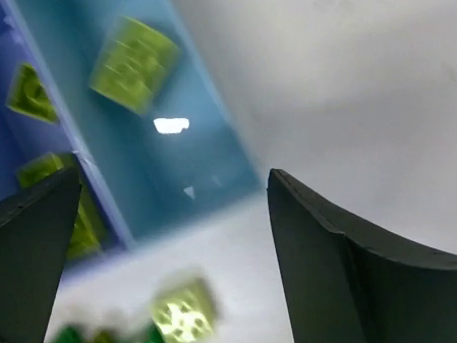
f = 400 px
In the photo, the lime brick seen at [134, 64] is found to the left of the gripper.
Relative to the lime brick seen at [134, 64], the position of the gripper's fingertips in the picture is lower.
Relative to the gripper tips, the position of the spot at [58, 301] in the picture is lower.
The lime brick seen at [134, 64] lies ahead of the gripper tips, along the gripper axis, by 10cm.
